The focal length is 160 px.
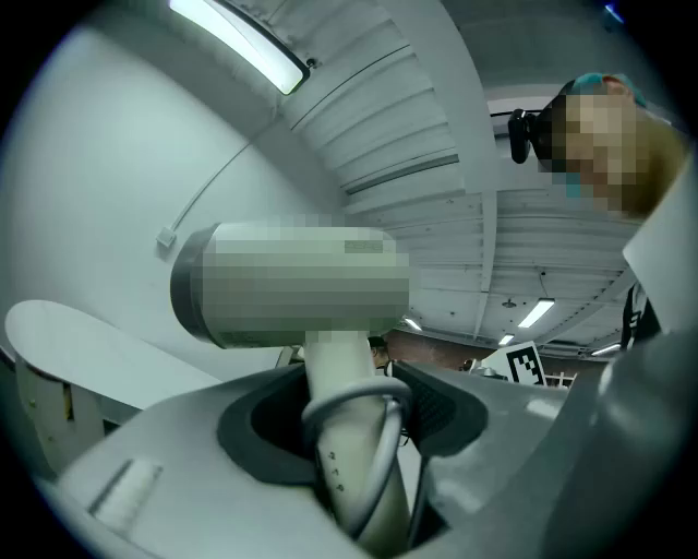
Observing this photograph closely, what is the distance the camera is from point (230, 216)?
0.852 m

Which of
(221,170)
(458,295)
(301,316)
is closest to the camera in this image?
(301,316)

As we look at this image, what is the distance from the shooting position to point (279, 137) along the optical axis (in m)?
0.995

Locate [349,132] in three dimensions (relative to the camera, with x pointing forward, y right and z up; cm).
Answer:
(100.8, -0.4, 112.8)

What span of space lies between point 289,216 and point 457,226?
5.107 feet

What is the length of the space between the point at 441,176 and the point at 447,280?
5.637 ft

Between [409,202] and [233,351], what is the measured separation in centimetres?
186.6

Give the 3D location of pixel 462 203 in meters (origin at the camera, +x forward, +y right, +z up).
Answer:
(1.186, 0.976, 0.664)

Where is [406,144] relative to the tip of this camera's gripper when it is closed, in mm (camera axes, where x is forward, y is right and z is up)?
(847, 397, 1034)

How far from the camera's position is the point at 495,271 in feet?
5.697

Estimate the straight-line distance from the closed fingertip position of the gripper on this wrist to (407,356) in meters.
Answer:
6.179

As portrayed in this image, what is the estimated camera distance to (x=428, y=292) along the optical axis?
294.7 centimetres

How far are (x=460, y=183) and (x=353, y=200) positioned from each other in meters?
0.997

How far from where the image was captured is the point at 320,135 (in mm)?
1087

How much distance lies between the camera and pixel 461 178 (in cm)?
88.9

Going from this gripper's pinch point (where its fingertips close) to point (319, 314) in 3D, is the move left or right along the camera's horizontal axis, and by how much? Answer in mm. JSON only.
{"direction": "left", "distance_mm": 23}

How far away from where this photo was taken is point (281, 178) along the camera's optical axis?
107.0cm

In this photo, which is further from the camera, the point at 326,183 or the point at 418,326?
the point at 418,326

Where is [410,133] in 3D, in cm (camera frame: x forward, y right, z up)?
(87.3, 41.6, 101.0)

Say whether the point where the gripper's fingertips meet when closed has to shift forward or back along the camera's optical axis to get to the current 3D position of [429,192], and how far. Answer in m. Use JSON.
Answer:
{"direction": "forward", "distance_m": 0.954}

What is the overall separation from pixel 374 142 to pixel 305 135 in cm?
59.6

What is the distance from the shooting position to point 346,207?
1.514 m

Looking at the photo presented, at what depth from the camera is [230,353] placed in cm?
88.0

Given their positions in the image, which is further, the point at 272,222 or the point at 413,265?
the point at 413,265

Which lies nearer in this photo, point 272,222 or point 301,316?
point 301,316

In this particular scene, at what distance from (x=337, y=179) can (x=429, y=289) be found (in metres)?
2.407

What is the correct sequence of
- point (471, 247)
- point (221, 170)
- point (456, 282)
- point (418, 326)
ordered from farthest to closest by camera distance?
point (418, 326)
point (456, 282)
point (471, 247)
point (221, 170)
